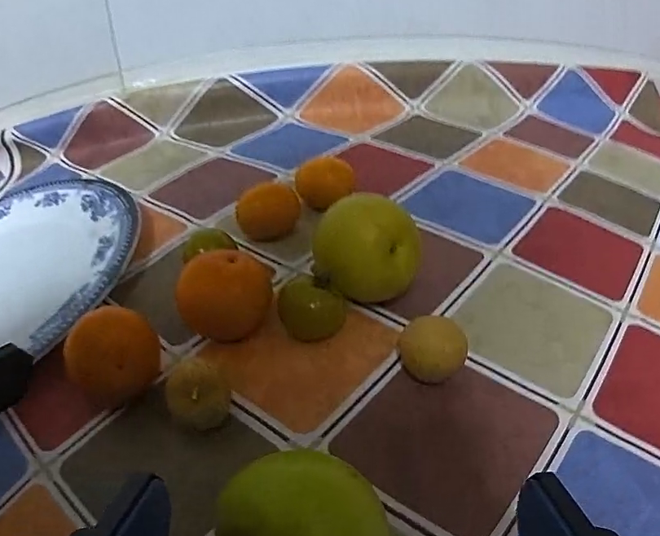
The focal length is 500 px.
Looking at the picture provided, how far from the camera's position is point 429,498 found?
15.7 cm

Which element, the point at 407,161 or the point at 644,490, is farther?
the point at 407,161

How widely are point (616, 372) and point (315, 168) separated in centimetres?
19.5

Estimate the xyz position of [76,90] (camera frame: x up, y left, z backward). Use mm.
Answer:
(174, 236, -409)

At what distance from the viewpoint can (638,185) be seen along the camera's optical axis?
0.328m

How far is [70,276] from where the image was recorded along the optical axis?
26.0cm

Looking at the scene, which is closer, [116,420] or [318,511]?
[318,511]

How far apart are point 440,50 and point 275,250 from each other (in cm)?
28.5

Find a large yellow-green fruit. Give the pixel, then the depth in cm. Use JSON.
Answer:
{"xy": [367, 248], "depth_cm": 20.9}

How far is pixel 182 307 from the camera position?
210 millimetres

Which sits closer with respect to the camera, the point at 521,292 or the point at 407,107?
the point at 521,292

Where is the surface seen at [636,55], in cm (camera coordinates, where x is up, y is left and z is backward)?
(25.2, -33.8, -45.5)

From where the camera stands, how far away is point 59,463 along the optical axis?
171mm

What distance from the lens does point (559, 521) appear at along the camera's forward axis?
0.081m

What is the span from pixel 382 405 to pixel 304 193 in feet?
0.481

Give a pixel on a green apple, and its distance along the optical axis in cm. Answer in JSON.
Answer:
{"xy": [302, 533], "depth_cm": 10.9}

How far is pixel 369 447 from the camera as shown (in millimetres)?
175

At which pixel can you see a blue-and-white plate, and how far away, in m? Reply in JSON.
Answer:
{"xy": [11, 264], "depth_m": 0.282}

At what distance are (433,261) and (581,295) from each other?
80 mm

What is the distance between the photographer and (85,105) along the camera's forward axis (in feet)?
1.302
